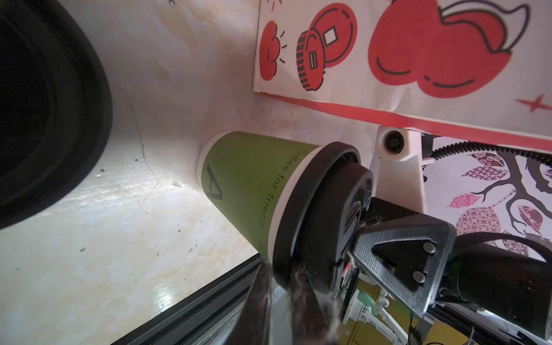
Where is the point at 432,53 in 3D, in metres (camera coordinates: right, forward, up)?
(0.079, 0.099, 0.053)

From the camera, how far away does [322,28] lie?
0.13 metres

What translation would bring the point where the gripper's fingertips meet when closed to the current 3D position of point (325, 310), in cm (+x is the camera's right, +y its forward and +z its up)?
(2.1, -1.1, -0.8)

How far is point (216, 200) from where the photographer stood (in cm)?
14.1

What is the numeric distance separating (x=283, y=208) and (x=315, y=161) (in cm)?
2.8

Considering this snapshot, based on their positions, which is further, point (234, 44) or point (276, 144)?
point (234, 44)

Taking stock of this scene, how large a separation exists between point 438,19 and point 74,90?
17.0 centimetres

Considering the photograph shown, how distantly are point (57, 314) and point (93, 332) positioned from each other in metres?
0.03

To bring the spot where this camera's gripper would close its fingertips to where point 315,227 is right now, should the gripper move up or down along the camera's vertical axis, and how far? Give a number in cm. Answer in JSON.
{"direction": "up", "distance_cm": 2.3}

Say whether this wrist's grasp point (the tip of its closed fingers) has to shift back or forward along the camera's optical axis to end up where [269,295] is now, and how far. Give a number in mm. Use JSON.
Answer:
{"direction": "back", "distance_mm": 20}

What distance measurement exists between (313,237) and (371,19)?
0.388 feet

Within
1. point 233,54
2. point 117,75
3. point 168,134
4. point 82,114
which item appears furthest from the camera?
point 233,54

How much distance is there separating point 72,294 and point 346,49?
0.22 m

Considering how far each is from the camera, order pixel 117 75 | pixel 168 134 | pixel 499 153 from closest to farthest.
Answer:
pixel 117 75, pixel 168 134, pixel 499 153

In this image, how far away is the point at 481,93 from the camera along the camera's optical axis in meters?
0.09

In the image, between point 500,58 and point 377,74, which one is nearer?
point 500,58

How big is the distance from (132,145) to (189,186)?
5.1 cm

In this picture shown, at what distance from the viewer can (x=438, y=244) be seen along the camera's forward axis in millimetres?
135

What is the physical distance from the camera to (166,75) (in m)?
0.12

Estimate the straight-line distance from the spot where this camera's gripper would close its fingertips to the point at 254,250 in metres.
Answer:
0.18

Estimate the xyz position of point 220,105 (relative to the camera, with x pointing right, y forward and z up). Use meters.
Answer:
(-0.049, 0.161, 0.046)

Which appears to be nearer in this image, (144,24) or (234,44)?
(144,24)

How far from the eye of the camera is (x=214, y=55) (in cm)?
14.6

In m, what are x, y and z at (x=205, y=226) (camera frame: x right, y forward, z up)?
(-0.071, 0.186, -0.056)

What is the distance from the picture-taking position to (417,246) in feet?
0.46

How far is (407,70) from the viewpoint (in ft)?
0.35

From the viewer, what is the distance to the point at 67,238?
0.362 feet
